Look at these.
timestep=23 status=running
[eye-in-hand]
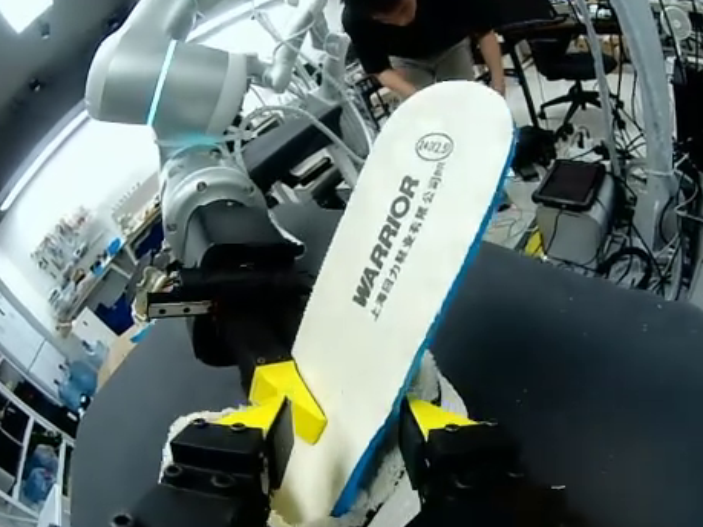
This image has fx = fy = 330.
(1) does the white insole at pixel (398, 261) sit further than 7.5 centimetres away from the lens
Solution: yes
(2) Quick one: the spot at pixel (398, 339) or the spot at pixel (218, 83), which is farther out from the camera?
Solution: spot at pixel (218, 83)
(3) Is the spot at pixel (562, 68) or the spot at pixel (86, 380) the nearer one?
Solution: spot at pixel (562, 68)
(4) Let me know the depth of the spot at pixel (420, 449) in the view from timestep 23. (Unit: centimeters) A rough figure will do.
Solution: 8
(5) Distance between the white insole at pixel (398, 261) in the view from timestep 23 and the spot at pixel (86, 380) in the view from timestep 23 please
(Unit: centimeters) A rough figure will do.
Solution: 396
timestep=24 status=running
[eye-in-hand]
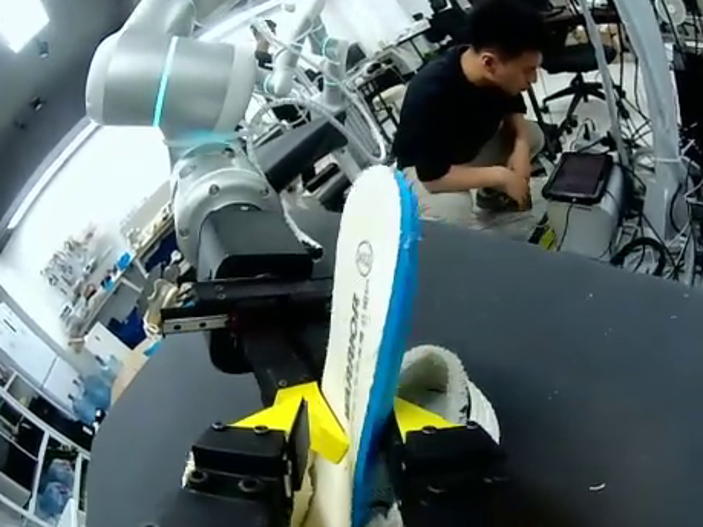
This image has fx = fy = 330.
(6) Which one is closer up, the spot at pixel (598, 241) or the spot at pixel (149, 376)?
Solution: spot at pixel (149, 376)
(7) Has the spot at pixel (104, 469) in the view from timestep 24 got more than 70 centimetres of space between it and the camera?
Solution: no
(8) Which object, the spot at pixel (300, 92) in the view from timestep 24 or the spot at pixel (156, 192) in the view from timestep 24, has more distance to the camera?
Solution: spot at pixel (156, 192) in the view from timestep 24
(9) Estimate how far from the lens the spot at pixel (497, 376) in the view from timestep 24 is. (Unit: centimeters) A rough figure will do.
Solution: 17
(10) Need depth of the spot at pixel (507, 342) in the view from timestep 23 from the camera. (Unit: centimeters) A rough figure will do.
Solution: 18
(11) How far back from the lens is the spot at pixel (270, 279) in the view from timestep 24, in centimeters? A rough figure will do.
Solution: 19
